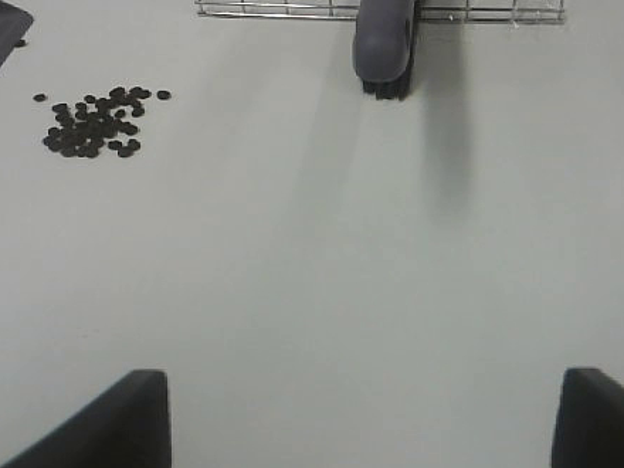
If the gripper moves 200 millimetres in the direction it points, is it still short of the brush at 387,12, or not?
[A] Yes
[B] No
A
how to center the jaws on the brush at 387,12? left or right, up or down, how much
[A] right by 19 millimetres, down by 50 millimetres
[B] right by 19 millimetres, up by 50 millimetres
B
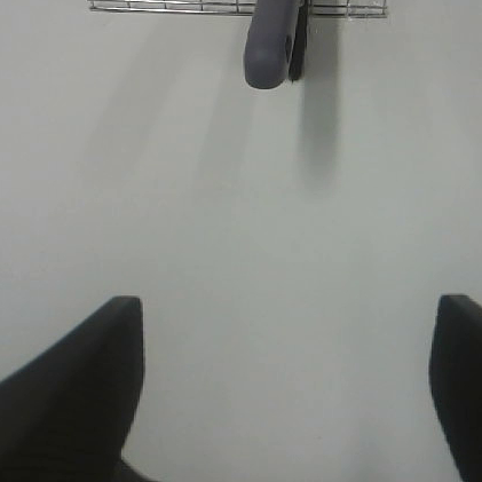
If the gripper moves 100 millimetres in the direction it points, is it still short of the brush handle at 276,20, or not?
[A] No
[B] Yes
B
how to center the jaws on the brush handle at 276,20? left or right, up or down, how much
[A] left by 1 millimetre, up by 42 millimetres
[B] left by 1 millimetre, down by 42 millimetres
A
